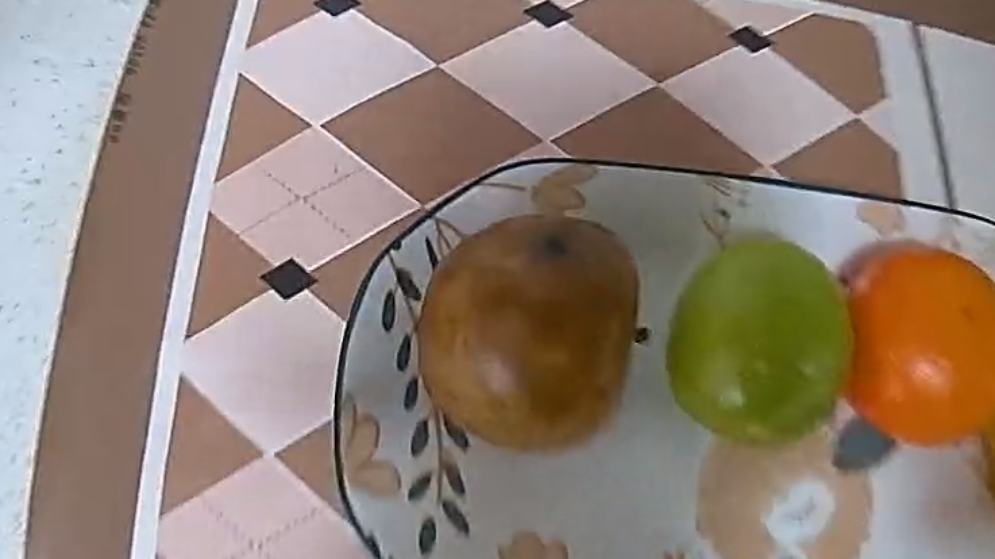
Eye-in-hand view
Of the two ends of the x-interval covering the green apple and the brown pear, which, right or left, is set by the green apple?
A. right
B. left
A
If a scanner read the photo column by column starting from the right, which would it reach first: the brown pear or the green apple?
A. the brown pear
B. the green apple
B
